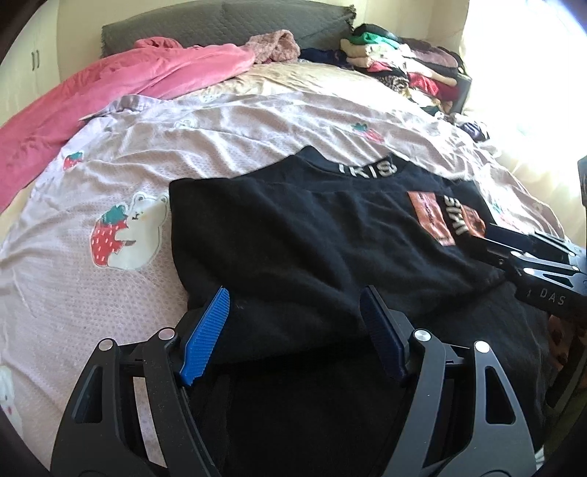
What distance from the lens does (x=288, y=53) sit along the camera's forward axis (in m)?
1.133

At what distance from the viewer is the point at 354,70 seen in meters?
1.207

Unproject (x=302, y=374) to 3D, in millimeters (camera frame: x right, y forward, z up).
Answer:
(6, 113, -81)

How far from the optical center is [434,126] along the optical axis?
0.481m

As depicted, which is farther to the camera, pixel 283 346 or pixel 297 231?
pixel 297 231

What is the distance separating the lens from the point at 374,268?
0.153 metres

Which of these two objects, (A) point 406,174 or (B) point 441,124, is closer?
(A) point 406,174

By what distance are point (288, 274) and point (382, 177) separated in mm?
187

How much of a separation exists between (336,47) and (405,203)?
191.3 cm

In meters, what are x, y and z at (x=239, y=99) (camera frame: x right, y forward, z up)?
(-0.115, 0.412, 0.287)

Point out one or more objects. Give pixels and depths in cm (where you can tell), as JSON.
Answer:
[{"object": "pink blanket", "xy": [128, 84], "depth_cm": 41.5}, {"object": "pale pink strawberry-print bedspread", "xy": [91, 183]}, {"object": "grey headboard", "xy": [219, 26]}]

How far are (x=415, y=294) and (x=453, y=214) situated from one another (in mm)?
136

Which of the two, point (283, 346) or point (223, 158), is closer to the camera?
point (283, 346)

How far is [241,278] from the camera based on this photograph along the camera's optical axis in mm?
133

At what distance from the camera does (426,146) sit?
1.121 ft

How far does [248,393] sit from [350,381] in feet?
0.197

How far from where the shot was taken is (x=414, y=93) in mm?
1220

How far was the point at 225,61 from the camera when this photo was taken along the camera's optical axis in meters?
0.656
